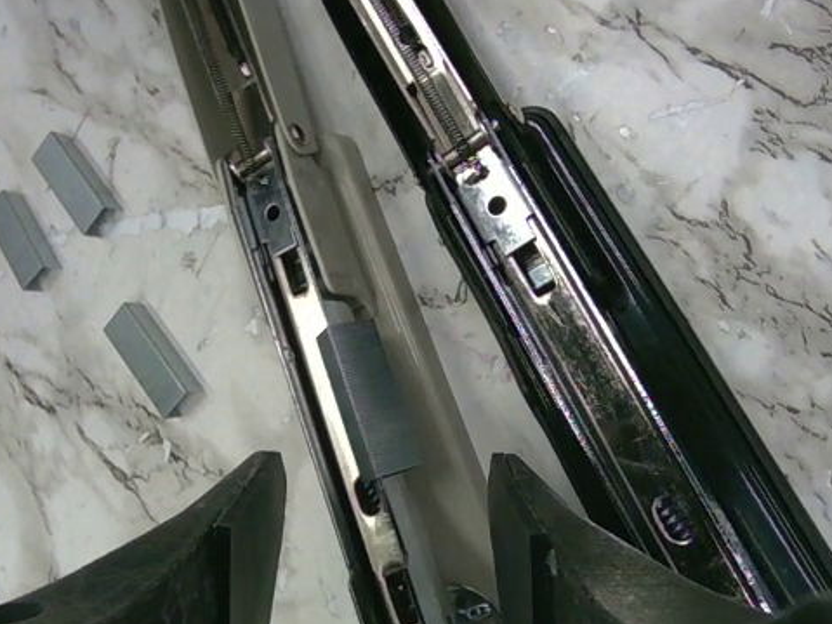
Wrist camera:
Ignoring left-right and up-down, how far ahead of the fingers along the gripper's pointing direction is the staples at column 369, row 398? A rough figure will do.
1 in
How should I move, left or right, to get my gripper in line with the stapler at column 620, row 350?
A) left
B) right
B) right
